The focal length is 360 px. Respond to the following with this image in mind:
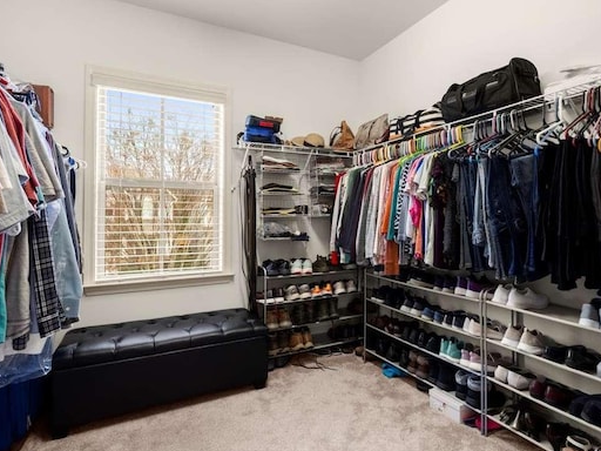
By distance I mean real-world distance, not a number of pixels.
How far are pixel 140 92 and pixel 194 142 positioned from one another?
0.53 meters

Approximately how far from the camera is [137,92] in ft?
9.54

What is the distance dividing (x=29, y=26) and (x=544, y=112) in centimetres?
337

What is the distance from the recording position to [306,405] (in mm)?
2356

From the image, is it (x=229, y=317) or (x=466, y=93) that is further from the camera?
(x=229, y=317)

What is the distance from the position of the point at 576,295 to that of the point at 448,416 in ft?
3.45

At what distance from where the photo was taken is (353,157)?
339cm

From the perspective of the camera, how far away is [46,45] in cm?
267

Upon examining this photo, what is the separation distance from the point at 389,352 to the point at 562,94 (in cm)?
214

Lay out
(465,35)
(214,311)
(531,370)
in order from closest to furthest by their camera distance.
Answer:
(531,370) → (465,35) → (214,311)

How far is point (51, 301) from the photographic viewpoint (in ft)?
4.45

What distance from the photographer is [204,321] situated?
2712 millimetres

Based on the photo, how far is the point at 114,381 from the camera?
2.24m

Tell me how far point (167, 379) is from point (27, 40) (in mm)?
2485

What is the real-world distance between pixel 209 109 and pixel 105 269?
5.05 ft

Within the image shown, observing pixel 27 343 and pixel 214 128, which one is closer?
pixel 27 343

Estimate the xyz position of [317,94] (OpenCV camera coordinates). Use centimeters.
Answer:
(18, -131, 358)

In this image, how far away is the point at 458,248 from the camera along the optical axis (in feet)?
6.55

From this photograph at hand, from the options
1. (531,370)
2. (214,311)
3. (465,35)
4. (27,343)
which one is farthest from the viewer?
(214,311)

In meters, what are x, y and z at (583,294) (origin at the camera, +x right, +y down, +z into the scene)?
(1.52, 0.37, 1.77)

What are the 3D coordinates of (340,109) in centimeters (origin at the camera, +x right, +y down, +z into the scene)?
(43, -120, 371)

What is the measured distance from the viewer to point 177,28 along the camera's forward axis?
3026mm

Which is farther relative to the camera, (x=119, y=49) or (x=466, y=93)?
(x=119, y=49)
